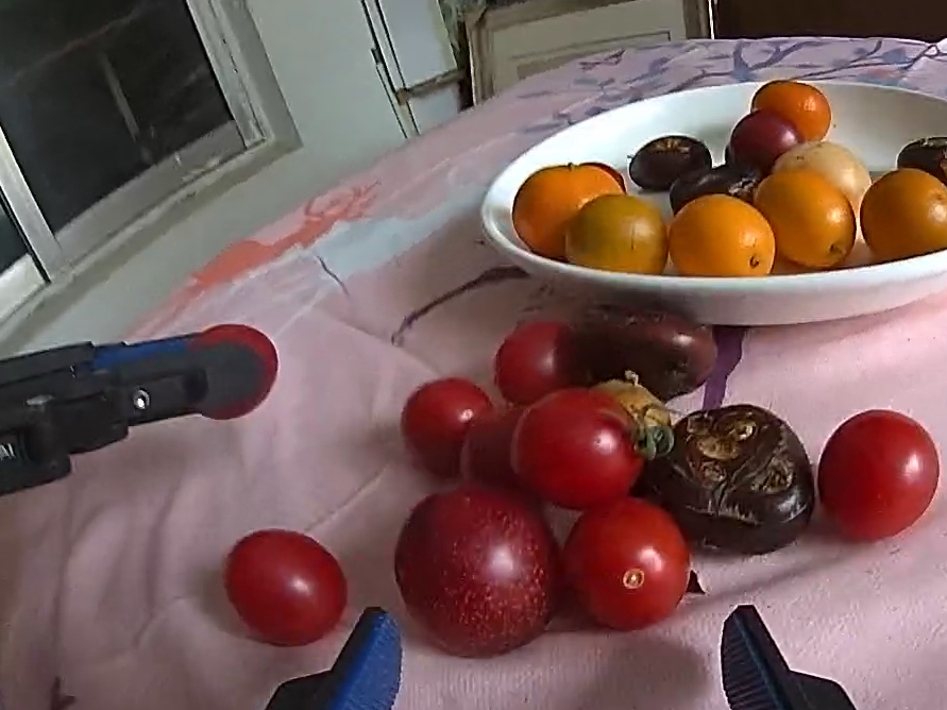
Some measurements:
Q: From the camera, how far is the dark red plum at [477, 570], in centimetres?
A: Looks like 13.5 centimetres.
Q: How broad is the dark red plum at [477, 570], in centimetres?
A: Probably around 3.6 centimetres.
